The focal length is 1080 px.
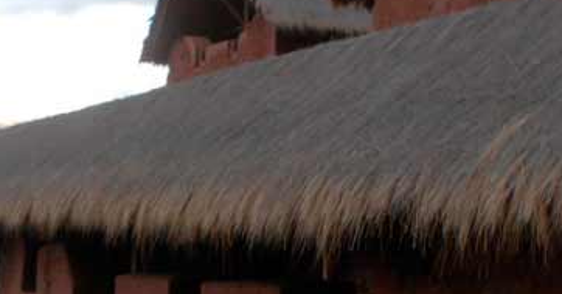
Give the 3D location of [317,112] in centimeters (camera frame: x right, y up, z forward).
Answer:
(28, 26, 826)

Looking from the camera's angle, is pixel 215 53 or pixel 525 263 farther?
pixel 215 53

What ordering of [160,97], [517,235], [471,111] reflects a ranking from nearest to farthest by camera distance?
[517,235] < [471,111] < [160,97]

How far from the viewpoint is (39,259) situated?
12153mm

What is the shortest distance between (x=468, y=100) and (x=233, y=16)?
484 inches

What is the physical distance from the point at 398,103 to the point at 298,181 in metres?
0.90

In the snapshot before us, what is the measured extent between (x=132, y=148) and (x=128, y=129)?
1.15 meters

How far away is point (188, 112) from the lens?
10885mm

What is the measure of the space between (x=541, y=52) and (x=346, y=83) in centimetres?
219

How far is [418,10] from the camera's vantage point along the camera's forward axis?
12.1m

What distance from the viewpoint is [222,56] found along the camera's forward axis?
57.8 feet

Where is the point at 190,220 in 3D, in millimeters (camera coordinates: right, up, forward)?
(-671, -541, 8036)

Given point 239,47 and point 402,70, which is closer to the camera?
point 402,70

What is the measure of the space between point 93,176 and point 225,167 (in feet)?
8.93

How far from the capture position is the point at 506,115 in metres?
6.07

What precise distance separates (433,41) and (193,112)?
3.23 metres

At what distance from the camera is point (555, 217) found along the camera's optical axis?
508 cm

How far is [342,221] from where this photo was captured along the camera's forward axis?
6.36 m

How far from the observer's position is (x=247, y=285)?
8.25m

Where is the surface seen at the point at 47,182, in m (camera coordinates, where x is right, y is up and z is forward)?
(-2.47, -0.38, 11.52)

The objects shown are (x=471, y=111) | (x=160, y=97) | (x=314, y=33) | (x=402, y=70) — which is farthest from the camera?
(x=314, y=33)

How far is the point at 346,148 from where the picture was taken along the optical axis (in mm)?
7060
